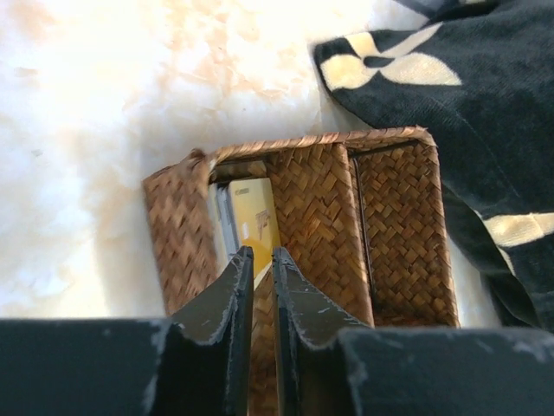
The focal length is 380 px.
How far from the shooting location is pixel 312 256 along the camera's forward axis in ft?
0.829

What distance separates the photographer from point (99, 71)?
0.210 m

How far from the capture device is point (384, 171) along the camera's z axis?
30.9 centimetres

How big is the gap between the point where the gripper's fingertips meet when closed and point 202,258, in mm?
38

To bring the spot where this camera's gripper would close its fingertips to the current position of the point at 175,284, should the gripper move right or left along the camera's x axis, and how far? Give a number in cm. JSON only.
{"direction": "left", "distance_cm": 5.0}

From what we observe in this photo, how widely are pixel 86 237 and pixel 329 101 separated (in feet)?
0.727

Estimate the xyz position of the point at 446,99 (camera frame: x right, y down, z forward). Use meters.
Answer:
(0.129, -0.083, 0.289)

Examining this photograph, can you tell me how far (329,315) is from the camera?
8.2 cm

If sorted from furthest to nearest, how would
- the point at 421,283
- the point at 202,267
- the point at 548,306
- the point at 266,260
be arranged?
1. the point at 548,306
2. the point at 421,283
3. the point at 266,260
4. the point at 202,267

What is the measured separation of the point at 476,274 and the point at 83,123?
46.0 cm

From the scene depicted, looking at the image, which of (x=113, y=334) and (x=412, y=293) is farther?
(x=412, y=293)

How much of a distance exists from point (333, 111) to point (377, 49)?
0.084 m

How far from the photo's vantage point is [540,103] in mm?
283

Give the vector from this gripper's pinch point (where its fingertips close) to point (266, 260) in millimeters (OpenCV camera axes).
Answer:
(-1, 14, 88)

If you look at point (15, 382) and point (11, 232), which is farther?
point (11, 232)

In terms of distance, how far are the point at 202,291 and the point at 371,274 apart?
0.264 m

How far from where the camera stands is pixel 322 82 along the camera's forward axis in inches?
12.60

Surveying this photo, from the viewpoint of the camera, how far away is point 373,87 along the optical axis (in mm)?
316

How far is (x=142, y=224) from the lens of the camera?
0.220m

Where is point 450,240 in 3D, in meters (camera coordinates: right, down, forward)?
(0.199, 0.037, 0.437)

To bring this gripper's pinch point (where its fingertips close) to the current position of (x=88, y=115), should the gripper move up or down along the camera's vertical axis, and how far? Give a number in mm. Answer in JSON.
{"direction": "up", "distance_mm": 71}

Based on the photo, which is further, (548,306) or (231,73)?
(548,306)

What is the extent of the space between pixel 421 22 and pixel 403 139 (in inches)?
8.79

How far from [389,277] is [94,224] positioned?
238mm

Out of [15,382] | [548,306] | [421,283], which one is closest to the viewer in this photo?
[15,382]

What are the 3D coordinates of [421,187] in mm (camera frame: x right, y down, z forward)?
(109, -15, 285)

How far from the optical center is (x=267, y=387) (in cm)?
23.7
